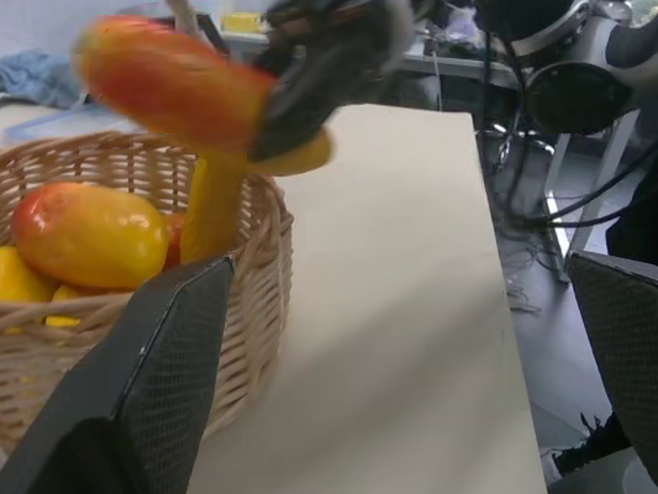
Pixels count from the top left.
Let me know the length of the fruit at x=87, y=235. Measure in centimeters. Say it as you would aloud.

nine centimetres

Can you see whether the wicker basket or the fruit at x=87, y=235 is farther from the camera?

the fruit

